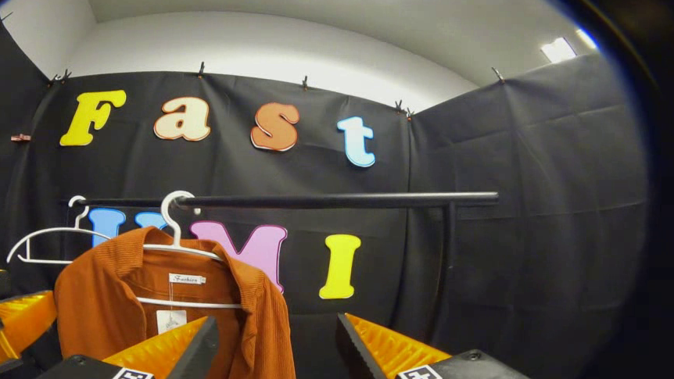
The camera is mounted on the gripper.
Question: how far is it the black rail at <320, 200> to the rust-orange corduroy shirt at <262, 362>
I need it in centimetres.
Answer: 32.7 centimetres.

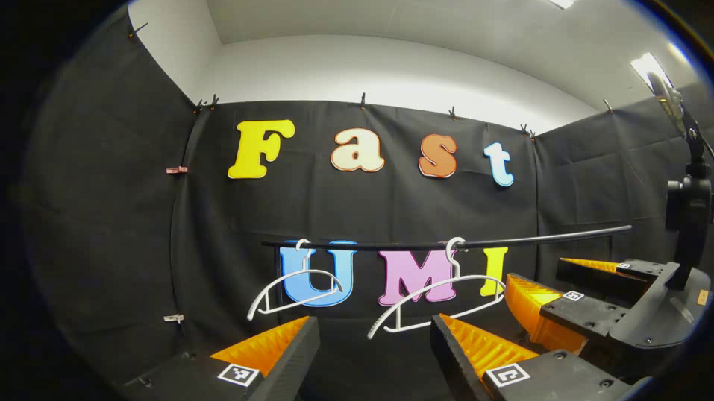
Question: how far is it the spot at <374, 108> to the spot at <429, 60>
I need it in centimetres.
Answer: 108.7 centimetres.

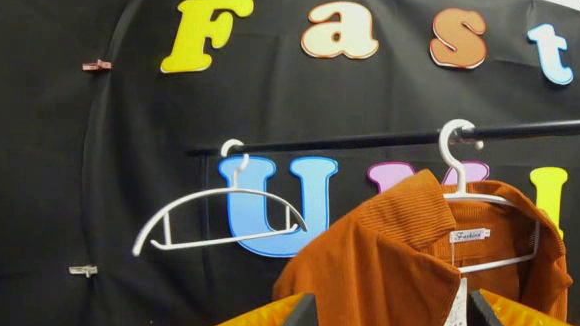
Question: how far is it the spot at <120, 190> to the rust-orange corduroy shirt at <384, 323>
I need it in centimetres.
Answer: 97.4 centimetres.

